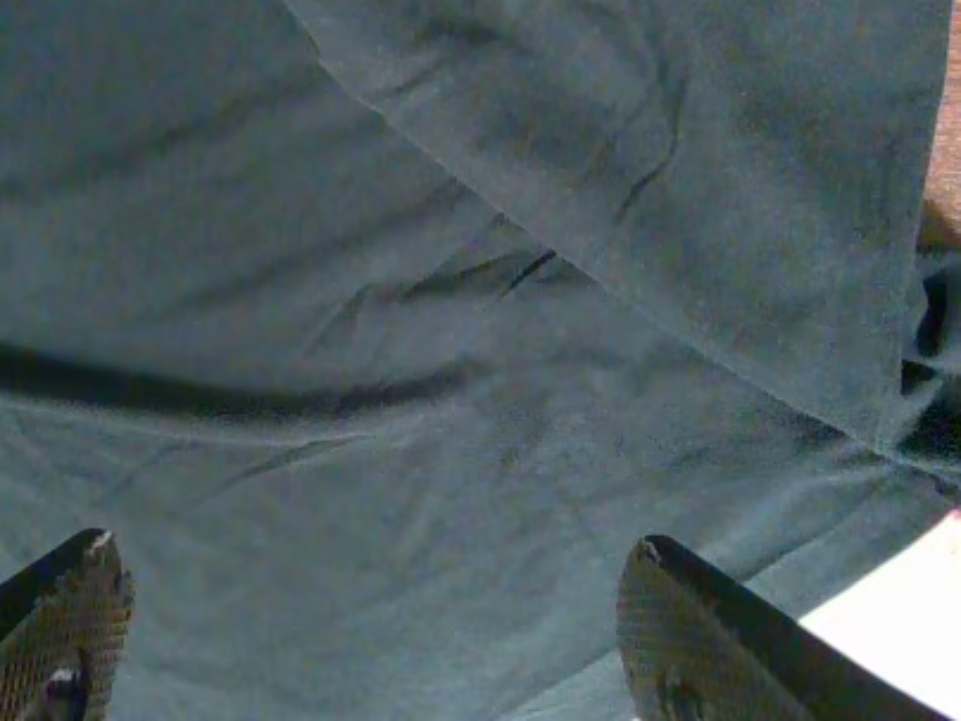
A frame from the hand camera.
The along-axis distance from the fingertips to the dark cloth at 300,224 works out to 211 mm.
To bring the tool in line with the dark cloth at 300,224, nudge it left.
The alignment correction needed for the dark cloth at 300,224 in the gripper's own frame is 29 mm to the left and 30 mm down.
